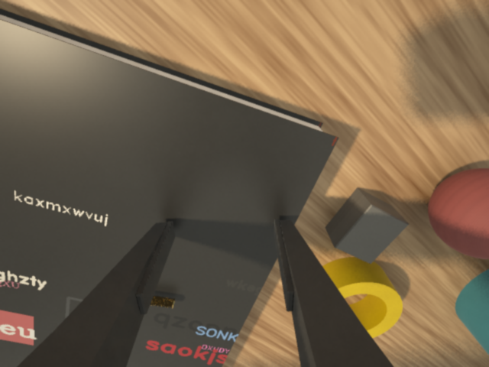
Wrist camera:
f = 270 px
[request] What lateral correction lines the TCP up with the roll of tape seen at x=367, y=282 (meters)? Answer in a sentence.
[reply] The lateral move that lines the hand up with the roll of tape seen at x=367, y=282 is 0.072 m to the right.
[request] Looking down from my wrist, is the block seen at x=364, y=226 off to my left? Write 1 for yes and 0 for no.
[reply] 0
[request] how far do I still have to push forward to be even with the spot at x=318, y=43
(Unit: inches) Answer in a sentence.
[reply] In the gripper's forward direction, the gap from the tips to the spot at x=318, y=43 measures 1.0 in.
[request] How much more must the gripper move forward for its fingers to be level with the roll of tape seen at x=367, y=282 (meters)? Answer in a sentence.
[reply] The roll of tape seen at x=367, y=282 lies ahead of the gripper tips, along the gripper axis, by 0.008 m.
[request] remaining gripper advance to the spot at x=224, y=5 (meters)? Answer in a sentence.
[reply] To be level with the spot at x=224, y=5, the gripper must still advance 0.025 m.
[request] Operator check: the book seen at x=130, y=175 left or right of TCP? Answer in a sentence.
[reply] From the hand's current position, the book seen at x=130, y=175 is to the left.
